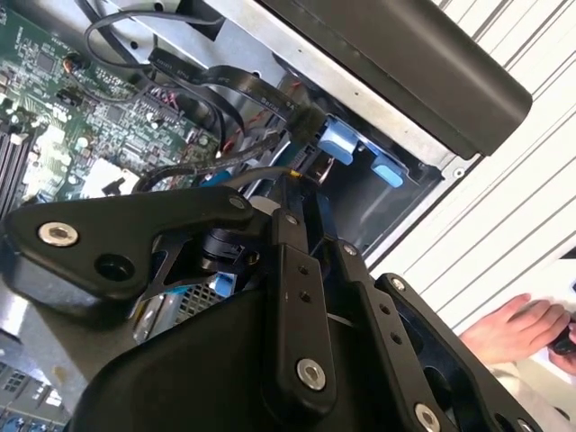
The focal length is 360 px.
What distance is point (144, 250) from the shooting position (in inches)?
3.01

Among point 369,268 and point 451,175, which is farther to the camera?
point 369,268

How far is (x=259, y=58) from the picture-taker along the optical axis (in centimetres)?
20.2

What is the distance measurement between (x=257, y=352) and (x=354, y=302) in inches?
1.40

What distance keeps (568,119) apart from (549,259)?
16.7cm

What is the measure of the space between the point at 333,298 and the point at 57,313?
7.4 cm

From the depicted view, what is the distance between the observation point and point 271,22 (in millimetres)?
131

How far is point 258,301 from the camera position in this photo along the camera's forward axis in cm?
8.8

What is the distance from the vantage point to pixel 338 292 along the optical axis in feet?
0.360

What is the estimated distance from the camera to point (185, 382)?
0.061 meters

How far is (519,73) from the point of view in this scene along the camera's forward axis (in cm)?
29.7

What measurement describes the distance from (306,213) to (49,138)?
27.0cm

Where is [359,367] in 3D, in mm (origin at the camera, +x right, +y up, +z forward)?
(17, -35, 82)

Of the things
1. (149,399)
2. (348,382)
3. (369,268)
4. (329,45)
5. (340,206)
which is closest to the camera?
(149,399)

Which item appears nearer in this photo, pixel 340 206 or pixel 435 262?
pixel 340 206

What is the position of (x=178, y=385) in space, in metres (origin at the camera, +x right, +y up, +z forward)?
(-0.018, -0.029, 0.060)

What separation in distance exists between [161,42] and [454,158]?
0.234 m

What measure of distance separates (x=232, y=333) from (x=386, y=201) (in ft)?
0.506

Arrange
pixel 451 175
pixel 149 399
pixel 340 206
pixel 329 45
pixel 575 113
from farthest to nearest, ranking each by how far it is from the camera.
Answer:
pixel 575 113, pixel 340 206, pixel 451 175, pixel 329 45, pixel 149 399

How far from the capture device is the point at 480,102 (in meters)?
0.146

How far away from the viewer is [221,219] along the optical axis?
10.2cm

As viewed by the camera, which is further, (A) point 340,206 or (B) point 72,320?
(A) point 340,206

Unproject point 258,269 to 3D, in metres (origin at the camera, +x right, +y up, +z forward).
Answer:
(-0.008, -0.016, 0.106)
